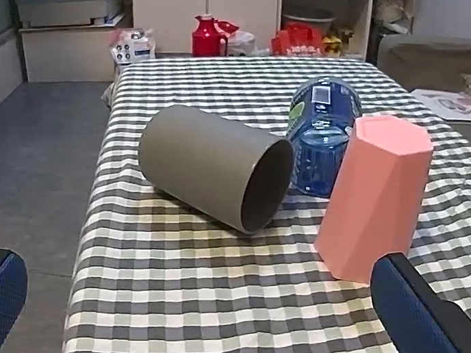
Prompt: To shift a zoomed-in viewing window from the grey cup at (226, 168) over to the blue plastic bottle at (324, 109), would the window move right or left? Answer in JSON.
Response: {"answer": "right"}

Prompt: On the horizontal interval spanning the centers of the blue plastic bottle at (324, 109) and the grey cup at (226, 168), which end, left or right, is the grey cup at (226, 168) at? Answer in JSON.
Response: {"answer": "left"}

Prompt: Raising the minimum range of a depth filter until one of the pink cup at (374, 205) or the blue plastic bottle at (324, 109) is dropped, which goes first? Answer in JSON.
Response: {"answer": "the pink cup"}

